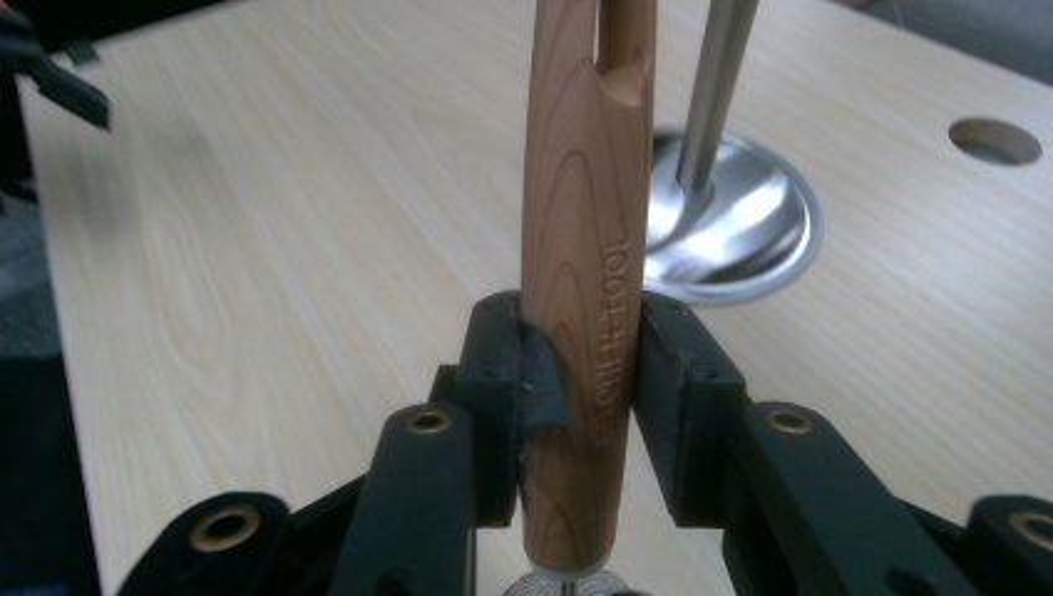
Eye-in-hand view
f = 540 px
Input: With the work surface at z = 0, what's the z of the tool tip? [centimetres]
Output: 13.1
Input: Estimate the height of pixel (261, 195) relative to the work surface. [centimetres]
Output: 0.0
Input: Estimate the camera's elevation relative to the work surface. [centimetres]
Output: 22.6
